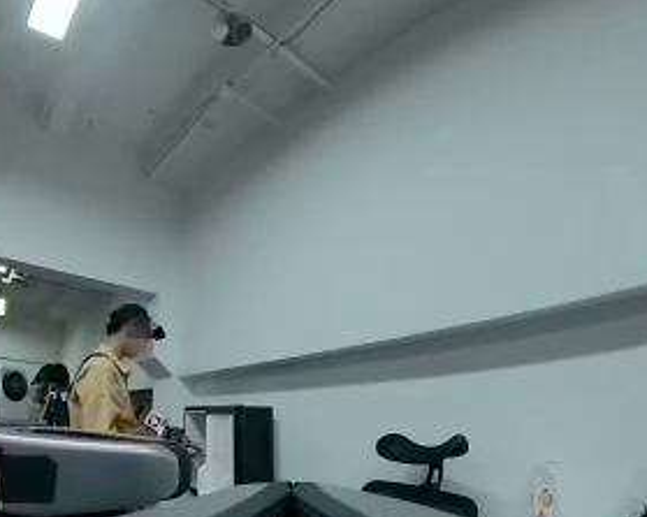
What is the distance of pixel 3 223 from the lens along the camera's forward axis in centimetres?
184.9

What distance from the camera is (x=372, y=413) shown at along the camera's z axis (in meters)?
1.459

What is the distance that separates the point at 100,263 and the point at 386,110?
7.098ft

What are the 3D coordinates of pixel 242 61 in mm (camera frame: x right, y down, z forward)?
(-482, -1238, 2063)

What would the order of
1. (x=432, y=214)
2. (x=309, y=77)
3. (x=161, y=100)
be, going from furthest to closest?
(x=161, y=100) → (x=309, y=77) → (x=432, y=214)

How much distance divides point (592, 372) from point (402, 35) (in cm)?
188.2

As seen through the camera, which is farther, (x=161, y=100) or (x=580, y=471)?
(x=161, y=100)

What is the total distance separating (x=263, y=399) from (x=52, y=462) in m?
2.011

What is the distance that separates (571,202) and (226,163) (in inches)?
95.01

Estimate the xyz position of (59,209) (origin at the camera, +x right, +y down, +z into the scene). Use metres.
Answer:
(-1.891, -0.417, 2.176)

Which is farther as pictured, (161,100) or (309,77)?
(161,100)

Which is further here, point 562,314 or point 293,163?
point 293,163

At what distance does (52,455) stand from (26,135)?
307.6cm

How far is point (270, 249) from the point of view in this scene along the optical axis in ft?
6.707

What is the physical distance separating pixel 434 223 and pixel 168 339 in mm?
2092

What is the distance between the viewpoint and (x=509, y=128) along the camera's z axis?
1.292 metres

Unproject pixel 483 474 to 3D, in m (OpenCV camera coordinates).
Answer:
(0.600, 0.760, 1.068)

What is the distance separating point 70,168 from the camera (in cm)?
232.4

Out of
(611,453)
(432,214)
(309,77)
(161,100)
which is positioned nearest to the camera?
(611,453)

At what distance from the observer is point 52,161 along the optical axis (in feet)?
7.285

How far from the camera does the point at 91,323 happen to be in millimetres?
4581

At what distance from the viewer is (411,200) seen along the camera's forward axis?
58.97 inches

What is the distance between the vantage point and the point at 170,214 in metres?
2.886
